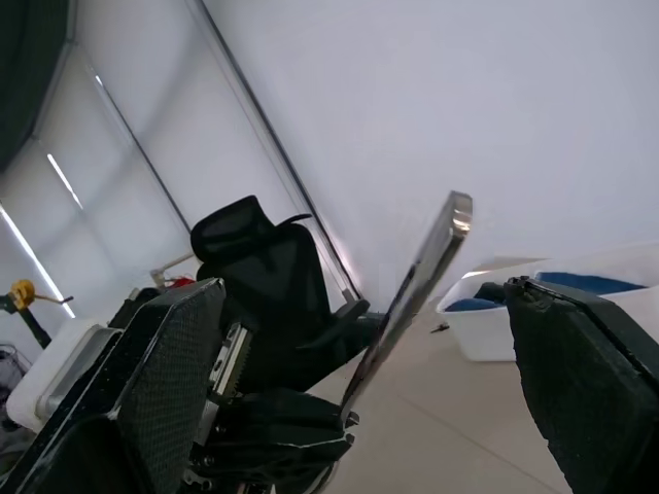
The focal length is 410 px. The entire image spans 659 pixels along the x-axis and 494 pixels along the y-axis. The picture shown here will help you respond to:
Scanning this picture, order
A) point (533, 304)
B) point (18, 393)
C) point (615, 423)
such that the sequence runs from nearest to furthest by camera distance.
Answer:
point (615, 423)
point (533, 304)
point (18, 393)

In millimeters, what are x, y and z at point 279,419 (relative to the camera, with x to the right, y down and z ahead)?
(-18, 69, 163)

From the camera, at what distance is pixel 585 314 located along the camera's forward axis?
7.4 cm

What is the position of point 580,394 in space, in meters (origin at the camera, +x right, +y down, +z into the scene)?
(0.045, 0.026, 0.071)

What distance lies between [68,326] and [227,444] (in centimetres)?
8.2

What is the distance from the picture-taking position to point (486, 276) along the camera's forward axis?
57.5cm

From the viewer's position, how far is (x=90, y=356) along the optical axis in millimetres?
159

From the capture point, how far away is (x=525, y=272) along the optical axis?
0.521m

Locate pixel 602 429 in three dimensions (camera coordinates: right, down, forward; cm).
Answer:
(4.6, 3.0, 6.6)

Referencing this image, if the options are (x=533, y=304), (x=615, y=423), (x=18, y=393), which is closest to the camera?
(x=615, y=423)

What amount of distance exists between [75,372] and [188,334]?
10.4 centimetres

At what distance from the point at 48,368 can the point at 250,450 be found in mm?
84

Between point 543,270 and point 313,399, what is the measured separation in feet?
1.444

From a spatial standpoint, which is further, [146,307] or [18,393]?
[18,393]

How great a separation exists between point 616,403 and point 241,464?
0.454 ft

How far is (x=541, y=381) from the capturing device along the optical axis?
8.4 cm

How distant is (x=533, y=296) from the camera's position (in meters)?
0.087

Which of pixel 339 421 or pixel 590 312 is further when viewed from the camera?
pixel 339 421

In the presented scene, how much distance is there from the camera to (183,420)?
7.6cm

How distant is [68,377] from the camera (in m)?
0.152

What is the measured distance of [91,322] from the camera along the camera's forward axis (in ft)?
0.554

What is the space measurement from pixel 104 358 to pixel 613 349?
0.084 metres

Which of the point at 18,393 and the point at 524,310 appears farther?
the point at 18,393
